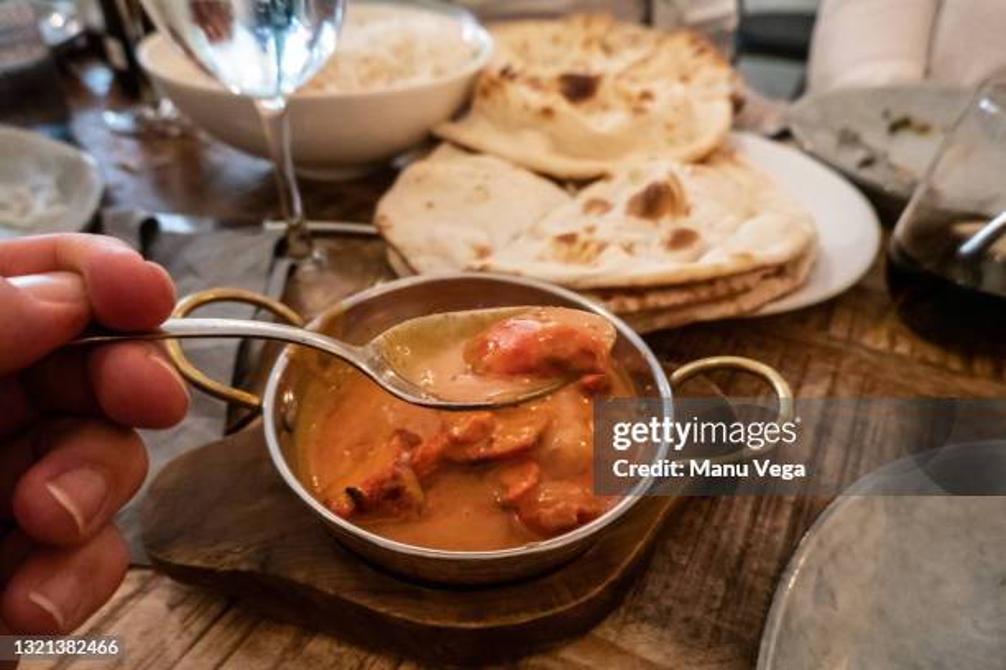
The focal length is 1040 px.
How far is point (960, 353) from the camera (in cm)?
47.6
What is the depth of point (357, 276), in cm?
52.8
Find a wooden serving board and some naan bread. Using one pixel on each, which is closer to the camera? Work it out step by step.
Wooden serving board: at (350, 593), depth ≈ 35.0 cm
Naan bread: at (594, 222), depth ≈ 51.9 cm
Comparison: 35.0 < 51.9
Answer: wooden serving board
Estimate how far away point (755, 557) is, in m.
0.380
